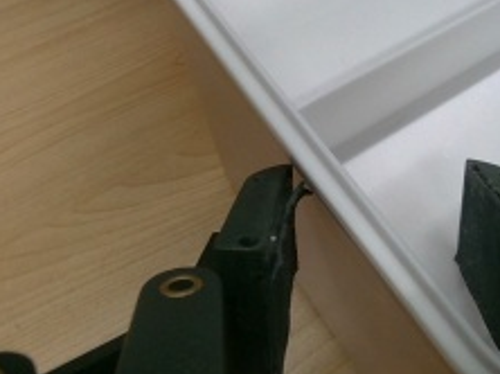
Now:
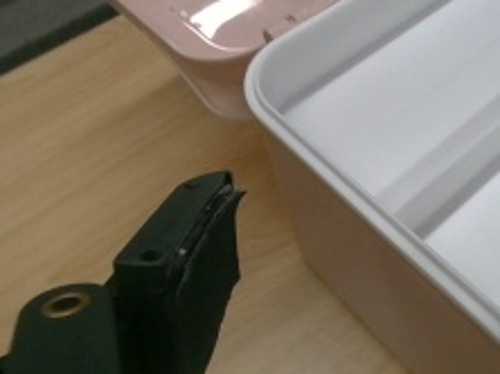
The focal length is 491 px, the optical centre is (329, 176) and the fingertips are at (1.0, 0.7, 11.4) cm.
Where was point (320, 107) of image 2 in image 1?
out of view
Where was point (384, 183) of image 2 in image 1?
[305, 88]
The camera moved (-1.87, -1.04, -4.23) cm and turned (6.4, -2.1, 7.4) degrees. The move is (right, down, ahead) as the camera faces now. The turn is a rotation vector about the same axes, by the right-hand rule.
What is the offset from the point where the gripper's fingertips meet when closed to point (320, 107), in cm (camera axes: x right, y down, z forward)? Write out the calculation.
In image 1: out of view, so can't triangulate
Depth by eye ≈ 19.1 cm
Right of the camera = (x - centre x) · depth / focal length = (320 - 329) · 19.1 / 491 = -0.4 cm
Down from the camera = (y - centre y) · depth / focal length = (107 - 176) · 19.1 / 491 = -2.7 cm
From the fingertips = (right, down, depth) - fingertips = (-0.4, -2.7, 19.1) - (1.0, 0.7, 11.4) = (-1.4, -3.4, 7.7) cm
Would the fingertips close on that exact spot? no
